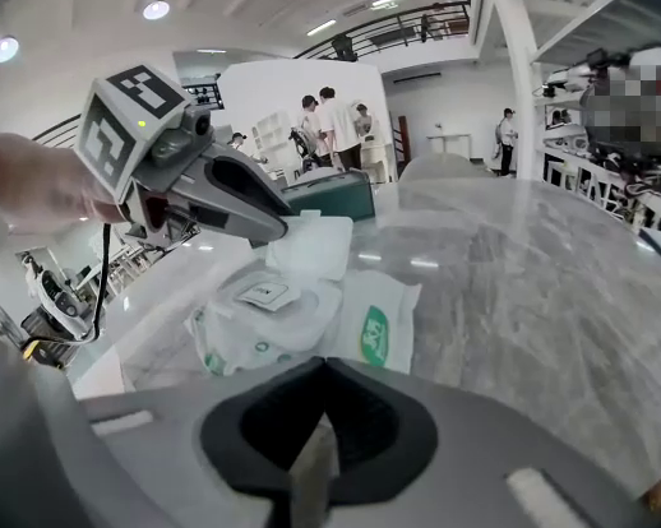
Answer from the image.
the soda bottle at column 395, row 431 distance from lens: Soda bottle not found.
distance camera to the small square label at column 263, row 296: 151 mm.
